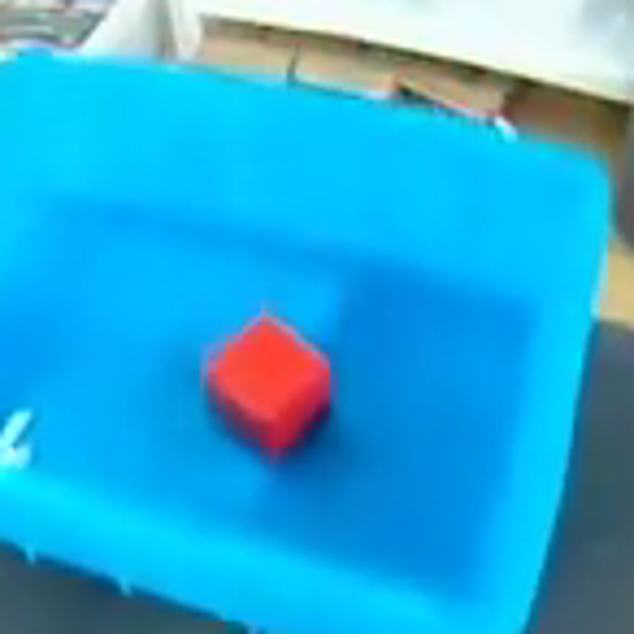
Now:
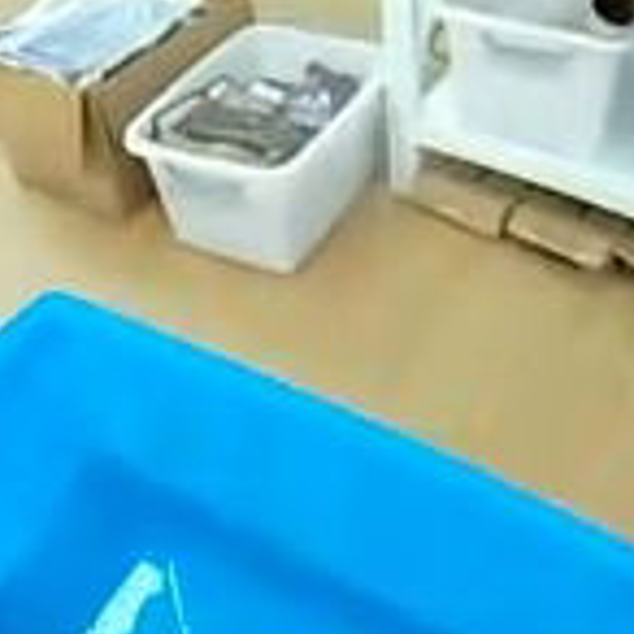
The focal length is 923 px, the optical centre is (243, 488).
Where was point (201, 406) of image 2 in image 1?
[144, 113]
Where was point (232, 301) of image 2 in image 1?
hidden
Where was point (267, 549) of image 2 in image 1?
[199, 227]
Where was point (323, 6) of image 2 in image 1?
out of view
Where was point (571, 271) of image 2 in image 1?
hidden
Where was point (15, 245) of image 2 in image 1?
out of view
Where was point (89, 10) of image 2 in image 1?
out of view
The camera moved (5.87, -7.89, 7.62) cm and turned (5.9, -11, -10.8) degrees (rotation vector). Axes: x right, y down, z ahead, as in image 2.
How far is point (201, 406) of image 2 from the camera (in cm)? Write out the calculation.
Match in image 1: (144, 113)
Lens distortion: too large to triangulate
Depth ≈ 24.3 cm
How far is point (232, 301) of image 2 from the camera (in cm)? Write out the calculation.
Match in image 1: hidden, so can't triangulate
Depth ≈ 134.4 cm
